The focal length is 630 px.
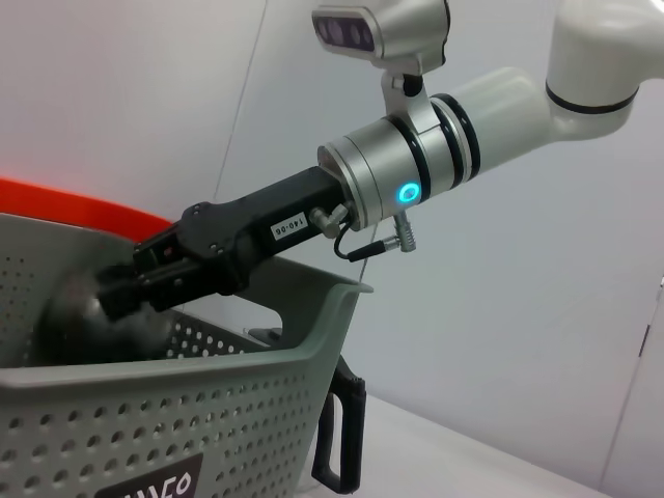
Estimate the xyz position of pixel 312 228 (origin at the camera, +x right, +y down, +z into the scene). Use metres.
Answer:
(-0.008, -0.015, 0.391)

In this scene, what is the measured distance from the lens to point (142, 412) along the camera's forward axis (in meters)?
0.229

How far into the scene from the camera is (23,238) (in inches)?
17.65

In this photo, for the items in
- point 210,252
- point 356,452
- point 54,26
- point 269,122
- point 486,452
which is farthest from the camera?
point 486,452

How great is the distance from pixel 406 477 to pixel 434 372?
0.932ft

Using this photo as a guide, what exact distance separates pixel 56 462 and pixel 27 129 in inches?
12.09

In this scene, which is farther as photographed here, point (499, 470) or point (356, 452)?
point (499, 470)

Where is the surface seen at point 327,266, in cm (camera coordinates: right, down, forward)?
(0.3, 1.9, 86.8)

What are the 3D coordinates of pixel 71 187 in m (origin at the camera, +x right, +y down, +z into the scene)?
(-0.192, -0.050, 0.482)

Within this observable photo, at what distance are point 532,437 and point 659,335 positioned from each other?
0.679 ft

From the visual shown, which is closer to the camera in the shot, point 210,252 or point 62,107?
point 210,252

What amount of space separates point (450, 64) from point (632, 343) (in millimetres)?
458

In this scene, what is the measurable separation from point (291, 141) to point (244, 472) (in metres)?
0.467

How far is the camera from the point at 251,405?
295 mm

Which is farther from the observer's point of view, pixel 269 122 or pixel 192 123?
pixel 269 122

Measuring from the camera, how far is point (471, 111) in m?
0.388

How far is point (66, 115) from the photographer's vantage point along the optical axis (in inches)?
18.26

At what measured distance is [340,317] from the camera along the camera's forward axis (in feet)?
1.152

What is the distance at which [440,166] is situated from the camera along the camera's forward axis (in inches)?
15.21

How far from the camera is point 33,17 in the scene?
0.423 metres

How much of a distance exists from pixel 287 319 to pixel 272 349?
2.5 cm

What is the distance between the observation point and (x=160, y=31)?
51.6 centimetres

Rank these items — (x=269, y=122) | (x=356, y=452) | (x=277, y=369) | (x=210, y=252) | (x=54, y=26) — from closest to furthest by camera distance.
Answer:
(x=277, y=369) → (x=210, y=252) → (x=54, y=26) → (x=356, y=452) → (x=269, y=122)
